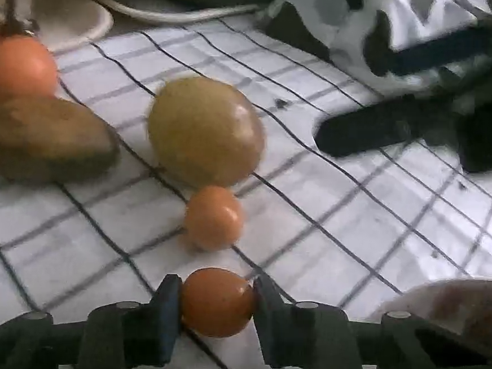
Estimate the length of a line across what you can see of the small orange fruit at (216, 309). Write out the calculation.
Real span ≈ 2.5 cm
Edges: (213, 338), (221, 268)
Span in pixels = √((221 − 213)² + (338 − 268)²) = 70 px
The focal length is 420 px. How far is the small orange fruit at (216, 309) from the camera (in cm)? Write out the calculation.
Depth = focal length × real span ÷ span in pixels = 420 × 2.5 ÷ 70 = 15.0 cm
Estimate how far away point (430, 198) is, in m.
0.247
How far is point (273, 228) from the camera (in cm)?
21.0
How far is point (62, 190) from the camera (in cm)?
20.3
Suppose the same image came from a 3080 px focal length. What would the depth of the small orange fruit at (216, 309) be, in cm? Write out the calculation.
Depth = focal length × real span ÷ span in pixels = 3080 × 2.5 ÷ 70 = 110.0 cm
